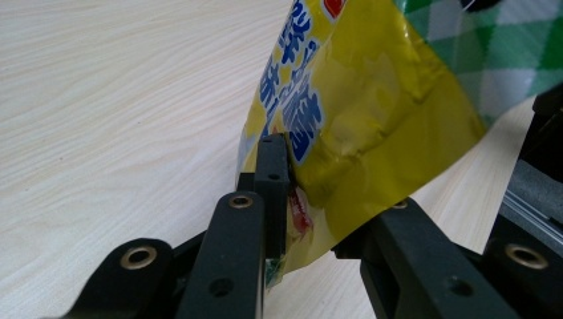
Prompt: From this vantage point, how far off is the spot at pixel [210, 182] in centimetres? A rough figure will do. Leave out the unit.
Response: 23

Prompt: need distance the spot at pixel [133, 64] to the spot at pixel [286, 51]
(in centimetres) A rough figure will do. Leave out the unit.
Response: 24

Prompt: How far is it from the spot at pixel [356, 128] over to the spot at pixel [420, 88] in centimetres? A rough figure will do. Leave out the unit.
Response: 2

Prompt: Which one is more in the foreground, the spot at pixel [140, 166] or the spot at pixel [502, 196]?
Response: spot at pixel [140, 166]

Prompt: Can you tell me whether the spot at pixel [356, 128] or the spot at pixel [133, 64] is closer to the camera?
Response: spot at pixel [356, 128]

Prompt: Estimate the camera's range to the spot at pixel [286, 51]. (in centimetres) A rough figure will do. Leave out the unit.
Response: 13

